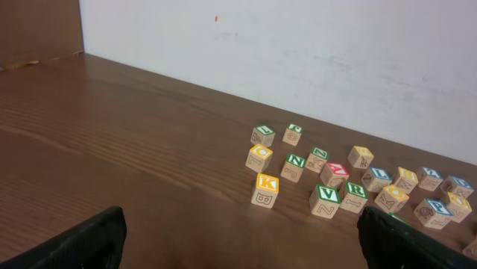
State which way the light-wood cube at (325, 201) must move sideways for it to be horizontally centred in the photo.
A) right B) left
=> B)
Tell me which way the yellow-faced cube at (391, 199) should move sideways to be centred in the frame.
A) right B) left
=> B)
